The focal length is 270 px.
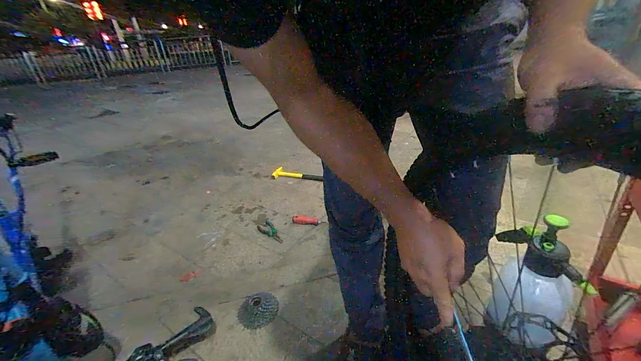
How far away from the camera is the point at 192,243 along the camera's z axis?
1104 millimetres

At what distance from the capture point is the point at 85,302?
0.852 m

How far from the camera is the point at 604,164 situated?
0.231m

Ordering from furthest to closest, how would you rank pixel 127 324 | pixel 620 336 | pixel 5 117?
pixel 5 117 > pixel 127 324 > pixel 620 336

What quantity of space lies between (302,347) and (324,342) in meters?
0.058

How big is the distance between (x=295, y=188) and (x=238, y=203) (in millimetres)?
291

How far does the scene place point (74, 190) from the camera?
4.791ft

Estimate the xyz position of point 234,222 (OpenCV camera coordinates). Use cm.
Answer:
(-38.5, 18.9, 122.7)

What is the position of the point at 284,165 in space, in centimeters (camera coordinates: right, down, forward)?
(-23.6, -9.6, 180.2)

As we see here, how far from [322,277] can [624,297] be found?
2.444ft

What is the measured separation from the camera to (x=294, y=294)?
856 millimetres

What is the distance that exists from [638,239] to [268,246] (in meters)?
1.198

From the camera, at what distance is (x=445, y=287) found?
0.332 m

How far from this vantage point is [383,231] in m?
0.635

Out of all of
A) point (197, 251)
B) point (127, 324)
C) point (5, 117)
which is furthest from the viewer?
point (5, 117)

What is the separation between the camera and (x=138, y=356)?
65.0 cm

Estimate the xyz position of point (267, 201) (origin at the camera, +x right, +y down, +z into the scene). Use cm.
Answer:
(-25.8, 10.2, 133.1)

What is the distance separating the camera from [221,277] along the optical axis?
930 millimetres

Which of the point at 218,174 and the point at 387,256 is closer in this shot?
the point at 387,256

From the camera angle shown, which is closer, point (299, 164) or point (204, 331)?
point (204, 331)

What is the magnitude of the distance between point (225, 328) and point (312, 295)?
26.0 centimetres

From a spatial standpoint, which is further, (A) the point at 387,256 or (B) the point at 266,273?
(B) the point at 266,273

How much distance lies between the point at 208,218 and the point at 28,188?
30.27 inches
